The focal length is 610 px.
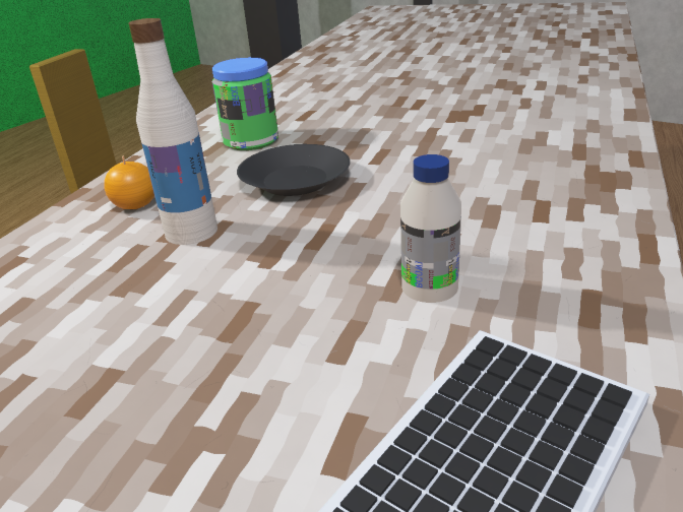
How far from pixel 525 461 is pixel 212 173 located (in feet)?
1.980

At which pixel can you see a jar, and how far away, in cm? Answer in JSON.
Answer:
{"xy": [245, 104], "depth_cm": 87.2}

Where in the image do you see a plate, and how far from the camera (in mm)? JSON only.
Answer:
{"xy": [294, 169], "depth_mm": 831}

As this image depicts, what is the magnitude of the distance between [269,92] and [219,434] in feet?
1.909

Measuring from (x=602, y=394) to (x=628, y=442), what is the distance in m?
0.035

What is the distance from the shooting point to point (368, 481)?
0.376 meters

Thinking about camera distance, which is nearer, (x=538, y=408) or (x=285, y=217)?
(x=538, y=408)

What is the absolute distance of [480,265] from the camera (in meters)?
0.604

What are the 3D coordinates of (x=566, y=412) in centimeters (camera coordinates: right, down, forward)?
(15.1, 10.5, 41.2)

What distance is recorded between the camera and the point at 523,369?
0.451 m

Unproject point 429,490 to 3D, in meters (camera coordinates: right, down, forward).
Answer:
(0.053, 0.140, 0.367)

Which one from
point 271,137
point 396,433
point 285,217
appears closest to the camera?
point 396,433

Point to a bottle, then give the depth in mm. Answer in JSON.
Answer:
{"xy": [171, 141], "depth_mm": 619}

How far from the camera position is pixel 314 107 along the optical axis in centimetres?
107.0

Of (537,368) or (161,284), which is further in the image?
(161,284)

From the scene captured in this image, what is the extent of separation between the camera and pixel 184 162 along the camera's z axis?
635 mm

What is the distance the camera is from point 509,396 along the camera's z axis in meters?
0.428

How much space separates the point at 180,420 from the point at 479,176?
0.494 meters

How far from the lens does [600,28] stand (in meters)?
1.423

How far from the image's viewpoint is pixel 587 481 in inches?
14.53
